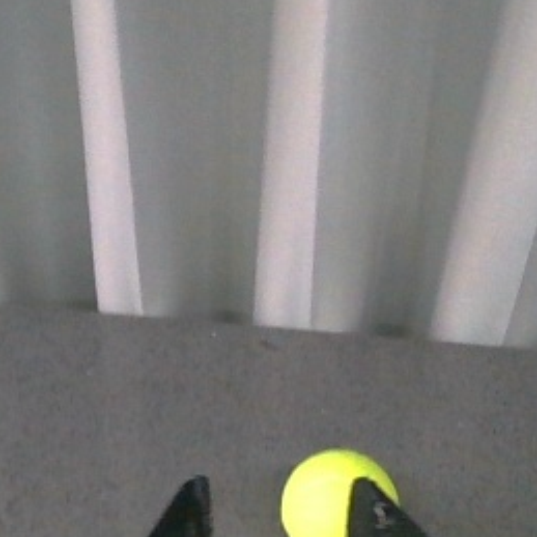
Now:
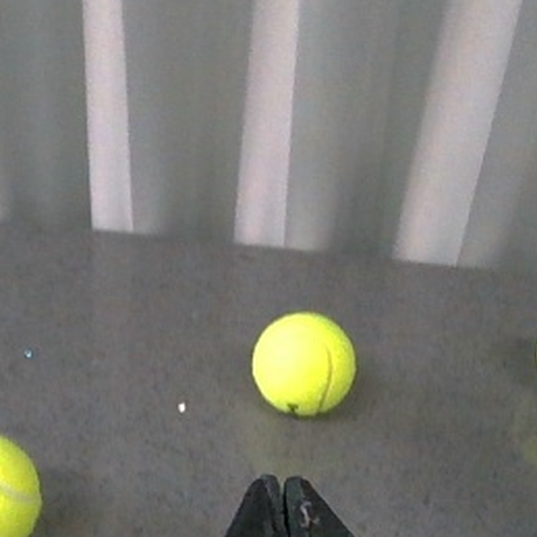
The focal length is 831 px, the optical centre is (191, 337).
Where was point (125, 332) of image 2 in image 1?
[137, 452]
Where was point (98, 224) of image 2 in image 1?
[104, 308]
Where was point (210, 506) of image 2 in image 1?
out of view
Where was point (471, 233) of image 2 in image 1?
[519, 310]
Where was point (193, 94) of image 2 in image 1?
[206, 170]
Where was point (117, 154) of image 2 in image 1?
[122, 237]
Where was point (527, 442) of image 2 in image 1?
out of view
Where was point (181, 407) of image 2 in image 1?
out of view
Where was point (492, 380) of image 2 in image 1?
out of view
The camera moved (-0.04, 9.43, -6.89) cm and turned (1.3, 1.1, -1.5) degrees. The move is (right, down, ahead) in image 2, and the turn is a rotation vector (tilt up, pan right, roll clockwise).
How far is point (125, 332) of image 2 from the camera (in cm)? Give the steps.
Match in image 1: (137, 452)
Lens distortion: small
Corrected for the turn = (137, 452) rotated by (-1.3, -1.1, 1.5) degrees = (117, 470)
Disparity in y = 470 − 332 = 138 px
Pixels from centre = 470 − 337 = 133 px
Depth = (focal length × move down − pixels from centre × move ahead) / disparity = (831 × 9.43 − 133 × (-6.89)) / 138 = (7836.33 − (-916.37)) / 138 = 8752.7 / 138 = 63.4 cm
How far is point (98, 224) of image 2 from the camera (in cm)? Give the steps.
Match in image 1: (104, 308)
Lens distortion: small
Corrected for the turn = (104, 308) rotated by (-1.3, -1.1, 1.5) degrees = (88, 324)
Disparity in y = 324 − 224 = 100 px
Pixels from centre = 324 − 337 = -13 px
Depth = (focal length × move down − pixels from centre × move ahead) / disparity = (831 × 9.43 − (-13) × (-6.89)) / 100 = (7836.33 − 89.57) / 100 = 7746.76 / 100 = 77.5 cm
